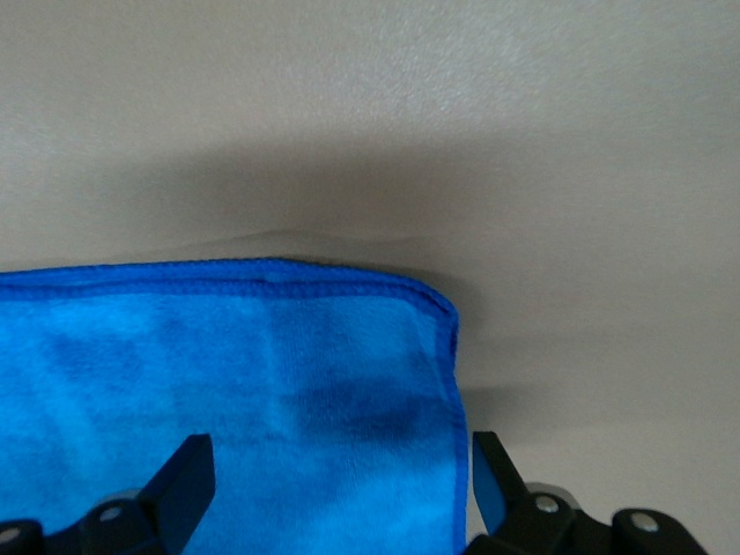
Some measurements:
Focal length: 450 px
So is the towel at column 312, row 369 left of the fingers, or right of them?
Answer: To reach the towel at column 312, row 369, the hand has to go left.
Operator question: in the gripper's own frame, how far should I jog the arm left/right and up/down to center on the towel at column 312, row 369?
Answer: To center the towel at column 312, row 369 on the tool axis, the gripper moves 1.2 cm left and 2.5 cm up.
